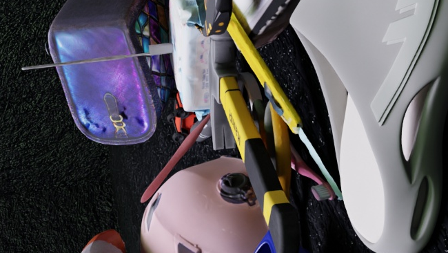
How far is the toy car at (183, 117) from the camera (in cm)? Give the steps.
Edges: (176, 91), (176, 143)
True size ≈ 8.3 cm
Apparent size = 143 − 91 = 52 px
Focal length ≈ 630 px
Depth = focal length × true size ÷ apparent size = 630 × 8.3 ÷ 52 = 100.6 cm
